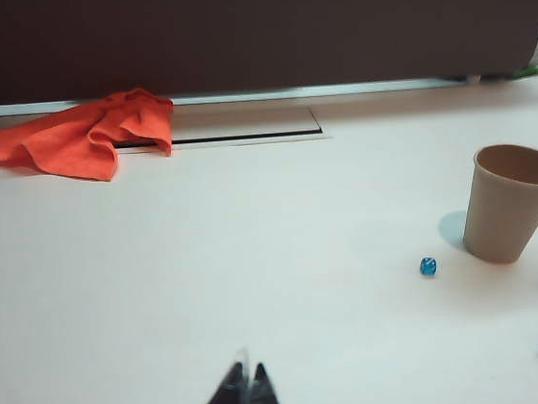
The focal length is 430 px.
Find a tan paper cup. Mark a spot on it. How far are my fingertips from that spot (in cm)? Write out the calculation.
Where the fingertips would meet: at (247, 381), depth ~ 9.5 cm
Tan paper cup: at (494, 228), depth ~ 39.1 cm
Forward = object depth - fingertip depth = 39.1 - 9.5 = 29.6 cm
Right of the fingertips ~ 19.2 cm
Down from the fingertips ~ -1.8 cm
Total distance = sqrt(forward**2 + right**2 + down**2) = sqrt(29.6**2 + 19.2**2 + (-1.8)**2) = 35.3 cm
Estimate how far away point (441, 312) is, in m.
0.364
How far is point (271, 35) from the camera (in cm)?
65.4
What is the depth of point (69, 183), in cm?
51.7
